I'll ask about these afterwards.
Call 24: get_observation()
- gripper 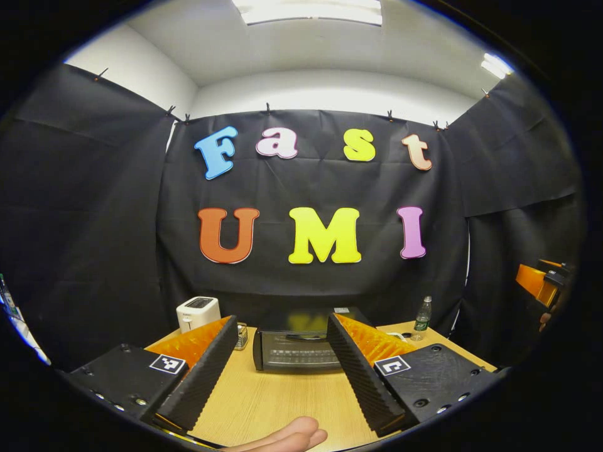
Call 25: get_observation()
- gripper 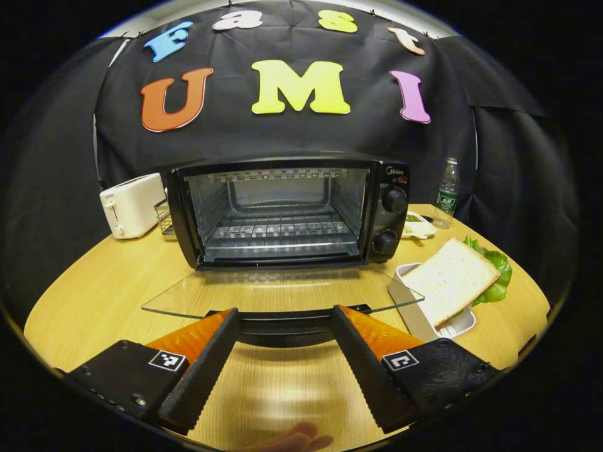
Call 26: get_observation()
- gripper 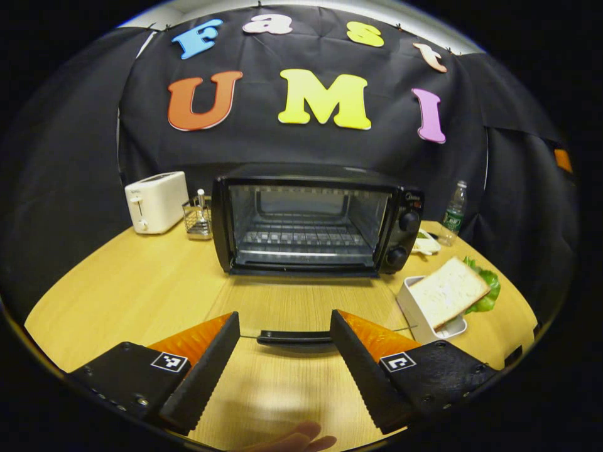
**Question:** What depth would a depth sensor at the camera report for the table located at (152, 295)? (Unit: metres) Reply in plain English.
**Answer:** The estimated depth of the table located at (152, 295) from the camera is 0.246 m.

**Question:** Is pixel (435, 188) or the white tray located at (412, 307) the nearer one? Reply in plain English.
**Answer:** Comparing how far pixel (435, 188) and the white tray located at (412, 307) are from the camera, the nearer is the white tray located at (412, 307).

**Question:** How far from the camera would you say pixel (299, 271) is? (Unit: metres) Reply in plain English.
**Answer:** Along the camera's viewing axis, pixel (299, 271) is 0.318 m out.

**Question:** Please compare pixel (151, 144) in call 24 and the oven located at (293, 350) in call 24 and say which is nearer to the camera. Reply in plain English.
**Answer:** Between pixel (151, 144) in call 24 and the oven located at (293, 350) in call 24, the one that comes first in depth is the oven located at (293, 350) in call 24.

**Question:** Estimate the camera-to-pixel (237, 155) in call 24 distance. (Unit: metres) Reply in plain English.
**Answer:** Pixel (237, 155) in call 24 appears at a camera distance of 0.928 m.

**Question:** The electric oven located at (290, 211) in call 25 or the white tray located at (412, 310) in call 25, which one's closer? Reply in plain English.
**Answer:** For the white tray located at (412, 310) in call 25 versus the electric oven located at (290, 211) in call 25, closer to the camera is the white tray.

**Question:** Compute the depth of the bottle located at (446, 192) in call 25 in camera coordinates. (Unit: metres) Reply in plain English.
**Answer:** The bottle located at (446, 192) in call 25 is at a depth of 0.383 m.

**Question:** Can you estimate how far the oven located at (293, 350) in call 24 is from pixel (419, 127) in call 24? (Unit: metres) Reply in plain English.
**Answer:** The segment joining pixel (419, 127) in call 24 and the oven located at (293, 350) in call 24 has a length of 1.432 m.

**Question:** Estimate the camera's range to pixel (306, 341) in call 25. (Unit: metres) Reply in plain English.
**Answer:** Along the camera's viewing axis, pixel (306, 341) in call 25 is 0.135 m out.

